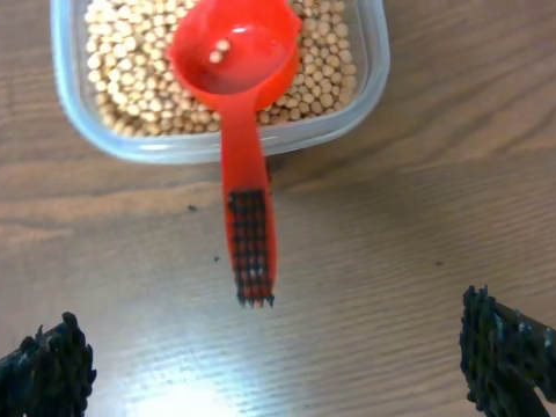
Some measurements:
Are my finger tips less than 30 cm off from the tub at pixel (372, 81)? Reply YES or NO. YES.
Tell me how much farther the gripper must advance to line up with the red scoop at pixel (236, 58). Answer in centimetres. A rough figure will do. Tell me briefly. Roughly 15 cm.
lateral/vertical alignment correction for the red scoop at pixel (236, 58)
Answer in centimetres. A rough figure will do. Tell me briefly. Move 1 cm to the left and 6 cm up.
